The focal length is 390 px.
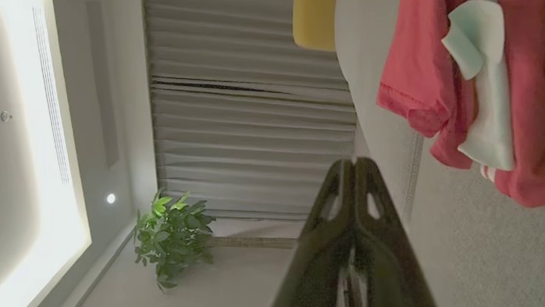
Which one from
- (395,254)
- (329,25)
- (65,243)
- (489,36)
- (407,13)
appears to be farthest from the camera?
(65,243)

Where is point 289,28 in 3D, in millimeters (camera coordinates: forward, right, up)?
(3658, 160, 1188)

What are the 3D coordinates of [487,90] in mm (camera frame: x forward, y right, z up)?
(170, 103, 31)

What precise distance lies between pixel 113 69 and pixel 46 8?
3.285ft

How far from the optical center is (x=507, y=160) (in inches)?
6.61

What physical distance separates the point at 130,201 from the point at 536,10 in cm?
473.0

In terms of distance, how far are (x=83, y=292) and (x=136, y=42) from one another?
2.224 metres

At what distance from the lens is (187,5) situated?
3.712 metres

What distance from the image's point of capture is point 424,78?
20.7cm

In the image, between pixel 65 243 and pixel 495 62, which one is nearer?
pixel 495 62

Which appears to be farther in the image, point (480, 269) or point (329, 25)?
point (329, 25)

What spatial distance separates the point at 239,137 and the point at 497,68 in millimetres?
4039

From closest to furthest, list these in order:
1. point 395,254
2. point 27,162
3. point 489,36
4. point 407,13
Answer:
point 395,254
point 489,36
point 407,13
point 27,162

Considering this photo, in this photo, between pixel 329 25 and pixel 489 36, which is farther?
pixel 329 25

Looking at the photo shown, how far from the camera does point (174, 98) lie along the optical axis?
4.093 metres

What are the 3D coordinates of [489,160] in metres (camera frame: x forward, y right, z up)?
(0.175, 0.107, -0.004)

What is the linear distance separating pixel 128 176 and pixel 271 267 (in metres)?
1.849

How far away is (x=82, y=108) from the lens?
355.3 centimetres

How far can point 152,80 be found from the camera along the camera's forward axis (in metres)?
4.046

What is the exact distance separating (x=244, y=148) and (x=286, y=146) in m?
0.443

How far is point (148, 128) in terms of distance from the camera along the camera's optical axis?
13.743ft

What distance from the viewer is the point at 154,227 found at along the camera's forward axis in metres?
3.752

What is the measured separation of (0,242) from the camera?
9.677 ft
